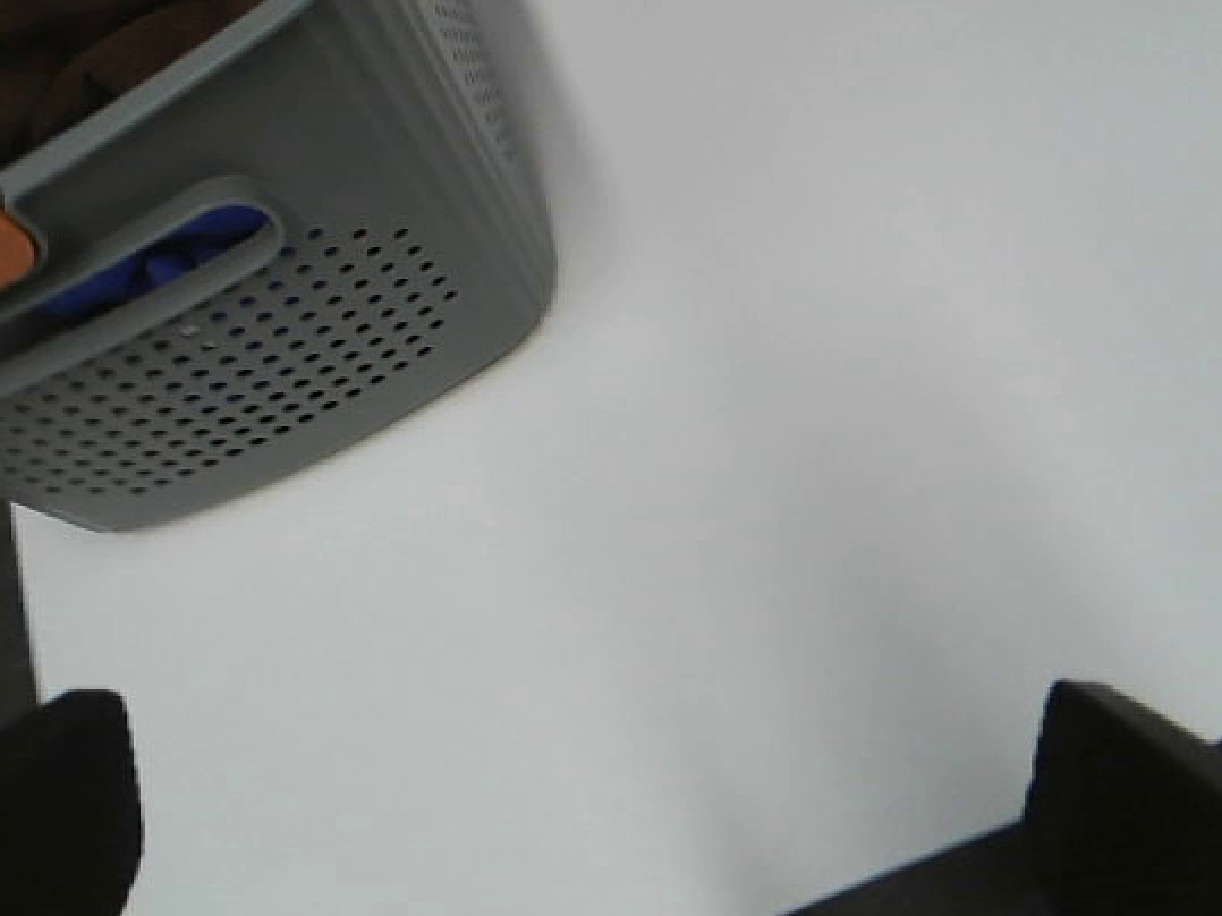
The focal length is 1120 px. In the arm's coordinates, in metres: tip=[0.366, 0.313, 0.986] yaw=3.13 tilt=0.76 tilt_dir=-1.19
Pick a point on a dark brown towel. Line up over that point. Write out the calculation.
Dark brown towel: pixel (1, 55)
Where the gripper would land: (840, 827)
Gap right in the image ≈ -0.275 m
Gap up in the image ≈ 0.266 m
Image right, in the arm's axes = (cos(yaw), sin(yaw)) = (cos(3.13), sin(3.13)) = (-1.000, 0.012)
Image up, in the arm's axes = (-sin(yaw), cos(yaw)) = (-0.012, -1.000)
Move = gap right * image right + gap up * image up = -0.275 * (-1.000, 0.012) + 0.266 * (-0.012, -1.000) = (0.272, -0.269) m
New position = tip + move = (0.366, 0.313) + (0.272, -0.269) = (0.638, 0.044) m
Distance to move = sqrt(0.272^2 + (-0.269)^2) = 0.383 m
Lined up to begin with (within 0.02 m)? 0.383 >= 0.02, so no
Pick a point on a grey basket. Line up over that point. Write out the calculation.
Grey basket: pixel (275, 363)
Where the gripper would land: (840, 827)
Gap right in the image ≈ -0.171 m
Gap up in the image ≈ 0.146 m
Image right, in the arm's axes = (cos(yaw), sin(yaw)) = (cos(3.13), sin(3.13)) = (-1.000, 0.012)
Image up, in the arm's axes = (-sin(yaw), cos(yaw)) = (-0.012, -1.000)
Move = gap right * image right + gap up * image up = -0.171 * (-1.000, 0.012) + 0.146 * (-0.012, -1.000) = (0.169, -0.148) m
New position = tip + move = (0.366, 0.313) + (0.169, -0.148) = (0.535, 0.165) m
Distance to move = sqrt(0.169^2 + (-0.148)^2) = 0.225 m
Lined up to begin with (within 0.02 m)? 0.225 >= 0.02, so no
